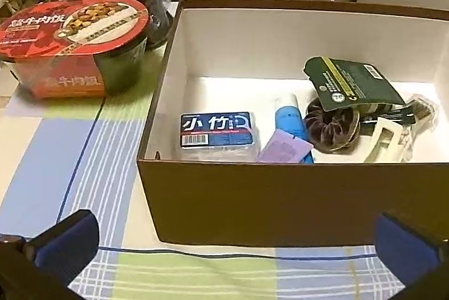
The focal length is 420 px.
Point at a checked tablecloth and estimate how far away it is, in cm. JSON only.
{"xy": [199, 282], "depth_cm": 34.5}
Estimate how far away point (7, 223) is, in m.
0.38
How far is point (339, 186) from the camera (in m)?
0.31
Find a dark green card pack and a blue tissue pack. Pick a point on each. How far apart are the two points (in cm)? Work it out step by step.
Dark green card pack: pixel (351, 83), depth ≈ 46.3 cm
Blue tissue pack: pixel (217, 130), depth ≈ 43.7 cm
Difference in the image plane ≈ 15.8 cm
Depth difference = 46.3 - 43.7 = 2.6 cm
Total distance = √(difference in the image plane² + depth difference²) = √(15.8² + 2.6²) = 16.0 cm
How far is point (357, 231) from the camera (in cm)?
35.0
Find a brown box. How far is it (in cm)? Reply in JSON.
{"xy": [303, 203], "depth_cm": 32.1}
